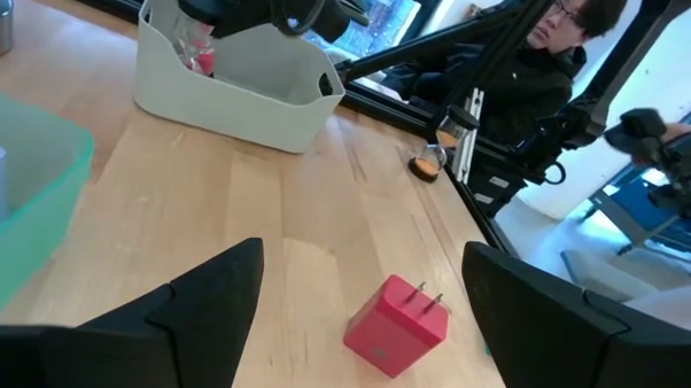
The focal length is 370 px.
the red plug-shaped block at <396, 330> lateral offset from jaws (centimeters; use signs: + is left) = -3
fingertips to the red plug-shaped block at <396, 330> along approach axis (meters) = 0.09
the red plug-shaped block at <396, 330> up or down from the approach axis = down
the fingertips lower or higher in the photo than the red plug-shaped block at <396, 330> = higher
